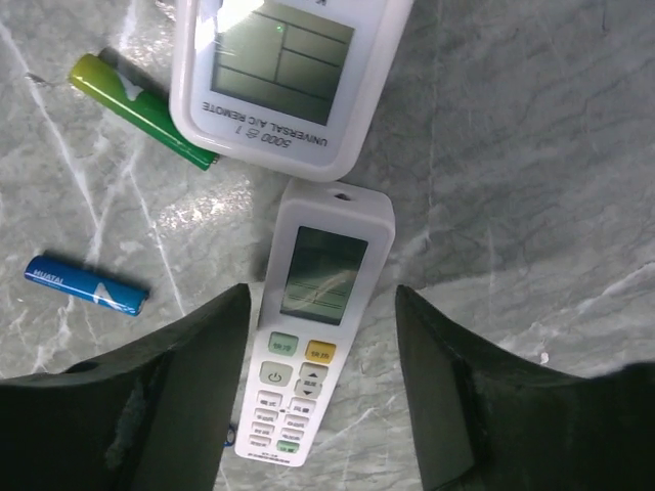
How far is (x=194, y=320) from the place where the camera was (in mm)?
104

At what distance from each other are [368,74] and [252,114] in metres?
0.03

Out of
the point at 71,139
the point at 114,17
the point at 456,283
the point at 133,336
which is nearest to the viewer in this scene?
the point at 114,17

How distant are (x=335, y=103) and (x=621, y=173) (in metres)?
0.09

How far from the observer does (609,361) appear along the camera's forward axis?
0.17 m

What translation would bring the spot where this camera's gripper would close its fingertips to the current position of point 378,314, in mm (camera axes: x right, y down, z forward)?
(23, 11, 14)

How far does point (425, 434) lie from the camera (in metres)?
0.10

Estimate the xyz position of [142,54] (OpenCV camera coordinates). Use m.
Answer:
(-0.054, -0.053, 0.113)

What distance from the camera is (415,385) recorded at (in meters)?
0.11

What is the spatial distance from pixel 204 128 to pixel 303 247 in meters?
0.04

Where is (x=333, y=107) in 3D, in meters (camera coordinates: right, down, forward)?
(0.000, -0.032, 0.096)

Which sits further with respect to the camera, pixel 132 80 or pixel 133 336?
pixel 133 336

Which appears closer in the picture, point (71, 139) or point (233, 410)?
point (71, 139)

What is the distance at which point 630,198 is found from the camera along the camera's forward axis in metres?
0.13

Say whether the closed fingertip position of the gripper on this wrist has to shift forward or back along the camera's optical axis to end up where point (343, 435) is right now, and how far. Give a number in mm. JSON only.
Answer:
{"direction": "forward", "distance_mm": 66}

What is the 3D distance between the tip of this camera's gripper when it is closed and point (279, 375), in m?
0.04

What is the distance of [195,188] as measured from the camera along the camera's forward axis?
136mm

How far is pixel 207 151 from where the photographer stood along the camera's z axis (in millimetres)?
121

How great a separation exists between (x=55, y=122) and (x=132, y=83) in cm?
3.4

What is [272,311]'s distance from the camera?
139 millimetres

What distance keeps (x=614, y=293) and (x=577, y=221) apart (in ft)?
0.13

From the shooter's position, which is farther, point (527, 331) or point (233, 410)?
point (233, 410)

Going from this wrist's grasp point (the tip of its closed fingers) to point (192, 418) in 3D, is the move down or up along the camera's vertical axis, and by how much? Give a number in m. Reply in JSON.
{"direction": "down", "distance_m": 0.021}

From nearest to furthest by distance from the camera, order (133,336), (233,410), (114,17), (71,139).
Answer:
(114,17), (71,139), (133,336), (233,410)

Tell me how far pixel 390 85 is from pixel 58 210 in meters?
0.12

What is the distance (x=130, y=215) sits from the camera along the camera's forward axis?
144 mm

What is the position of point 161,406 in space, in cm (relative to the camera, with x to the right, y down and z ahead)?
(-3.2, 3.0, 7.4)
